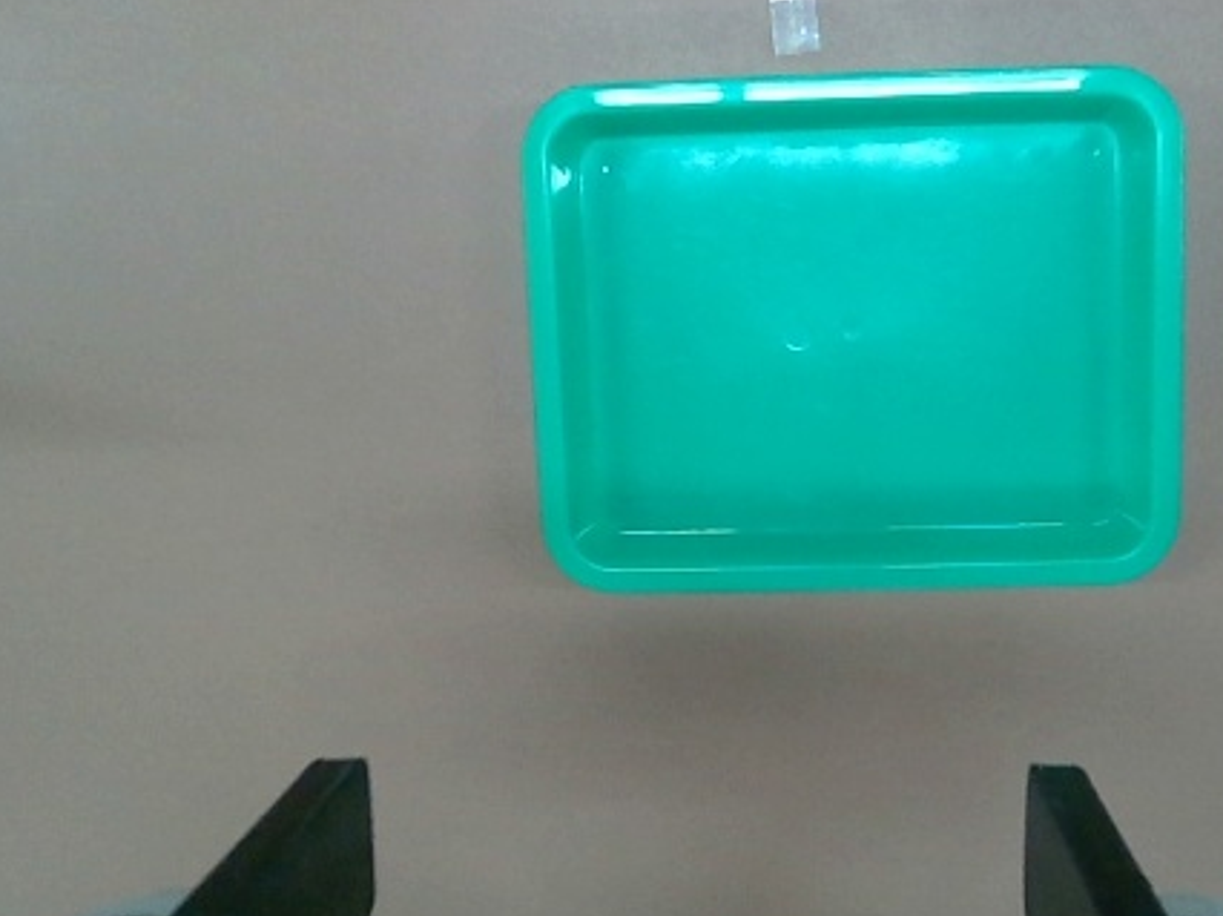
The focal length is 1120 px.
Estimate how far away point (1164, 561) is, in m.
0.610
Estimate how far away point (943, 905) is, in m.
0.647
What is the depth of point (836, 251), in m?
0.592
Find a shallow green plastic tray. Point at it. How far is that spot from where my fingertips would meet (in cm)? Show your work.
Where the fingertips would meet: pixel (702, 789), depth ≈ 16.4 cm
Shallow green plastic tray: pixel (862, 314), depth ≈ 59.6 cm
Ahead = object depth − fingertip depth = 59.6 − 16.4 = 43.2 cm
Right of the fingertips ≈ 5.8 cm
Down from the fingertips ≈ -9.1 cm
Total distance = √(ahead² + right² + down²) = √(43.2² + 5.8² + (-9.1)²) = 44.5 cm
